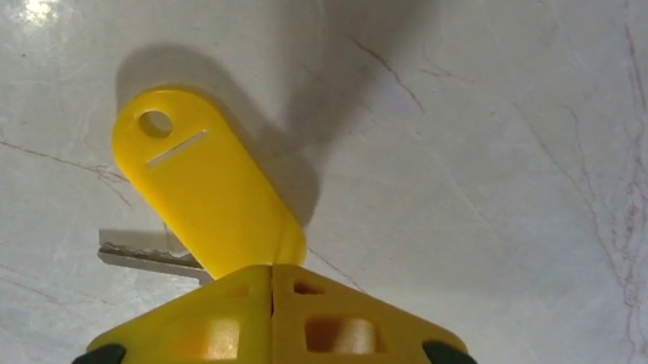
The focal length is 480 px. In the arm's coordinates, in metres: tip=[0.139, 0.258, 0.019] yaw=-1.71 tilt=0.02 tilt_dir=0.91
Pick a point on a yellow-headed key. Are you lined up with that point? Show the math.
Yellow-headed key: at (203, 185)
Going straight down, the gripper lands at: (271, 256)
Error right in the image ≈ -0.012 m
Error up in the image ≈ 0.022 m
Image right, in the arm's axes = (cos(yaw), sin(yaw)) = (cos(-1.71), sin(-1.71)) = (-0.139, -0.990)
Image up, in the arm's axes = (-sin(yaw), cos(yaw)) = (0.990, -0.139)
Move = error right * image right + error up * image up = -0.012 * (-0.139, -0.990) + 0.022 * (0.990, -0.139) = (0.023, 0.009) m
New position = tip + move = (0.139, 0.258) + (0.023, 0.009) = (0.162, 0.267) m
Length of the move = sqrt(0.023^2 + 0.009^2) = 0.025 m
Lined up (within 0.02 m)? 0.025 >= 0.02, so no
